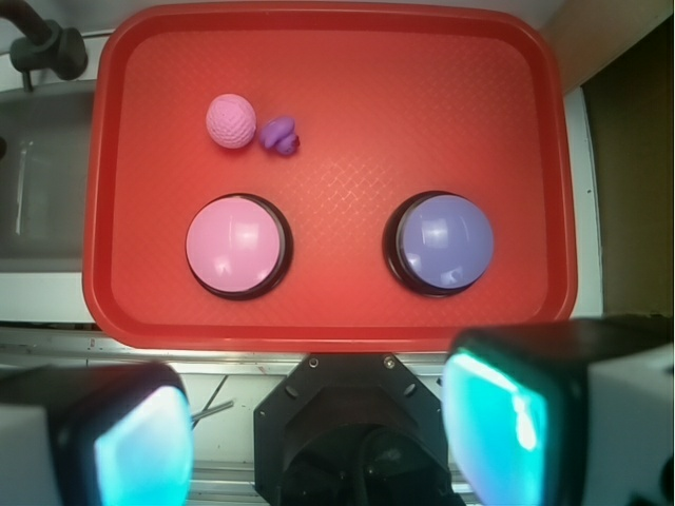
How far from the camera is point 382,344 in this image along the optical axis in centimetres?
27.1

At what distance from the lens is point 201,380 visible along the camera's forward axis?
0.930 ft

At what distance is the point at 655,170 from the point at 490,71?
16.1 cm

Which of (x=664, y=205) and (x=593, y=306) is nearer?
(x=664, y=205)

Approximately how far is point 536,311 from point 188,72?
0.370m

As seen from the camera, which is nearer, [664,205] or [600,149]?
[664,205]

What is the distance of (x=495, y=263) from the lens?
29.3cm

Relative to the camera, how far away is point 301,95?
301 millimetres

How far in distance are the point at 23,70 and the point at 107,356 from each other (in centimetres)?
27.2

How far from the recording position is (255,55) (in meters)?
0.303

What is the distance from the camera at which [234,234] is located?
256 millimetres

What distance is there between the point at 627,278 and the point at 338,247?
0.248m

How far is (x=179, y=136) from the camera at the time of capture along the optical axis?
11.69 inches

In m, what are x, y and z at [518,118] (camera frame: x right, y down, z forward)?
(0.179, -0.126, 0.303)

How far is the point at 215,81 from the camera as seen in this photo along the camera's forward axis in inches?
11.85

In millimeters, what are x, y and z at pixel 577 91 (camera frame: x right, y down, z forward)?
(247, -161, 311)

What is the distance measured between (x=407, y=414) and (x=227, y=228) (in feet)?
0.614

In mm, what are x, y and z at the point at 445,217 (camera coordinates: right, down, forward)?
(94, -30, 261)

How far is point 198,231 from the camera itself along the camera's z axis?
257 mm

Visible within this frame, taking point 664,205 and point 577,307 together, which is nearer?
point 664,205

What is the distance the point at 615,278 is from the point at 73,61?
1.717ft
